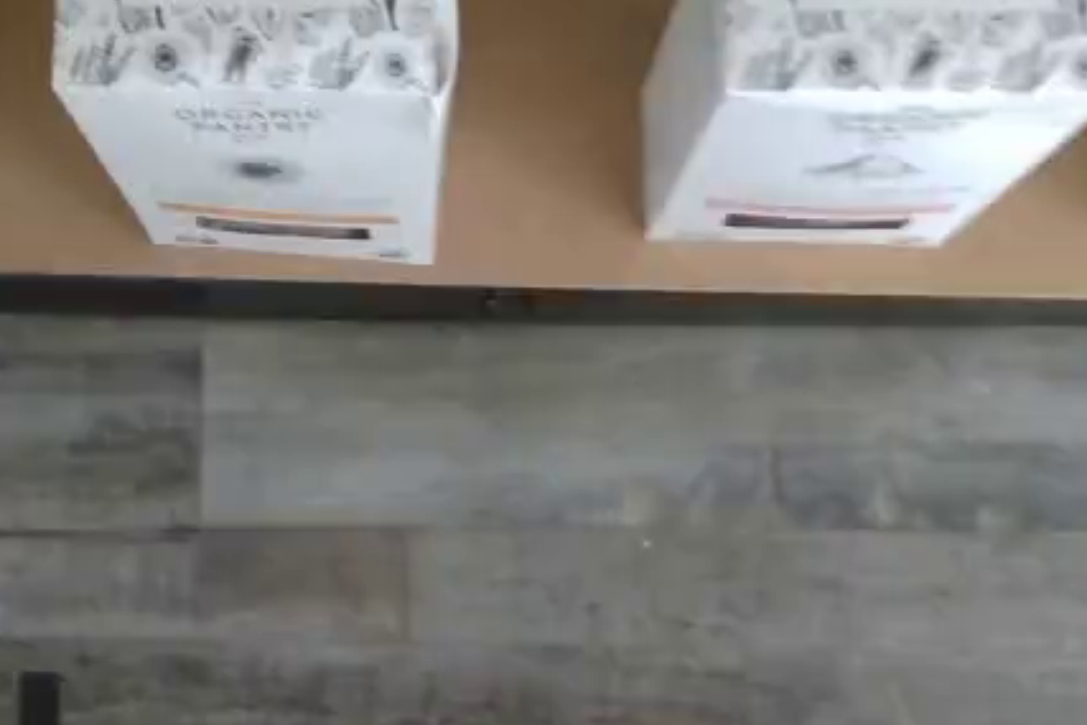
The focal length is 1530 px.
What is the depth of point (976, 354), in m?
0.705
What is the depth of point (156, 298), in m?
0.710
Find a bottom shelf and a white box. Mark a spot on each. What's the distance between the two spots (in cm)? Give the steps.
Bottom shelf: at (546, 199), depth ≈ 65.2 cm
White box: at (258, 69), depth ≈ 47.1 cm
Offset in the image plane ≈ 11.1 cm
Depth offset = 65.2 - 47.1 = 18.1 cm
Distance = √(offset in the image plane² + depth offset²) = √(11.1² + 18.1²) = 21.2 cm
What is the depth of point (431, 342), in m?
0.719
